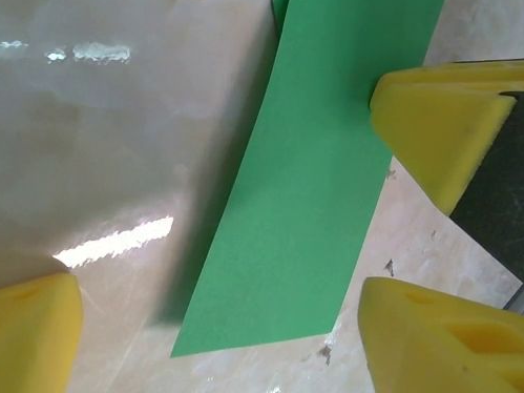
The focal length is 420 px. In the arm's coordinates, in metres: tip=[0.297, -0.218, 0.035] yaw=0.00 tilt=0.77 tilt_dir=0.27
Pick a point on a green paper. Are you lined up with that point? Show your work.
Green paper: at (323, 162)
Going straight down, the gripper lands at: (163, 256)
Offset right in the picture ≈ 0.064 m
Offset up in the picture ≈ 0.013 m
Picture right, in the arm's axes = (cos(yaw), sin(yaw)) = (cos(0.00), sin(0.00)) = (1.000, 0.000)
Picture up, in the arm's axes = (-sin(yaw), cos(yaw)) = (0.000, 1.000)
Move = offset right × picture right + offset up × picture up = 0.064 × (1.000, 0.000) + 0.013 × (0.000, 1.000) = (0.064, 0.013) m
Target = tip + move = (0.297, -0.218) + (0.064, 0.013) = (0.361, -0.205) m
Length of the move = √(0.064² + 0.013²) = 0.065 m
Lined up (within 0.02 m)? 0.065 ≥ 0.02, so no
